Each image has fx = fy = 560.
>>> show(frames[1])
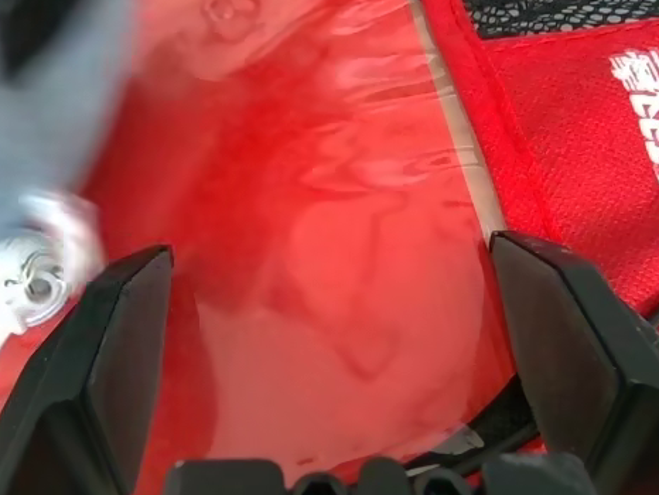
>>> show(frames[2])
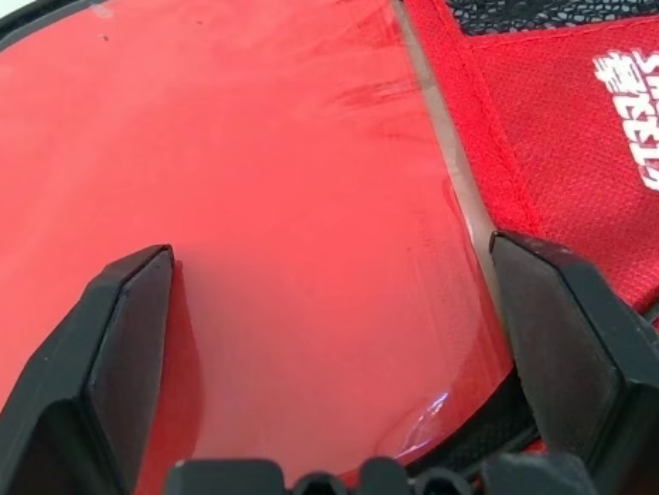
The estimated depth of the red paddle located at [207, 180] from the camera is 13 centimetres.
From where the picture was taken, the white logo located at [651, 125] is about 13 centimetres away.
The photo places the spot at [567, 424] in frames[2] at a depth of 9 centimetres.
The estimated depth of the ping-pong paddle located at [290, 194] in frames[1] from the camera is 13 centimetres.
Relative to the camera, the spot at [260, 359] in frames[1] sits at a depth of 12 centimetres.
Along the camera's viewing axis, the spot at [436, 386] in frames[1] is 11 centimetres out.
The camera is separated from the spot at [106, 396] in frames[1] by 8 centimetres.
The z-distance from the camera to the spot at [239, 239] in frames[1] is 13 centimetres.
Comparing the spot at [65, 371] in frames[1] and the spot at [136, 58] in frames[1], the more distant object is the spot at [136, 58] in frames[1].
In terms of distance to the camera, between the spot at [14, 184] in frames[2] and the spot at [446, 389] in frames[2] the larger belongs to the spot at [14, 184] in frames[2].
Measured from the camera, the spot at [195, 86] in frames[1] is 15 centimetres away.
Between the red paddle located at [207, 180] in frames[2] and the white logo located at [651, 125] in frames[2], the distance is 10 centimetres.
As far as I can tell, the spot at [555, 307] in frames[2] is 9 centimetres from the camera.
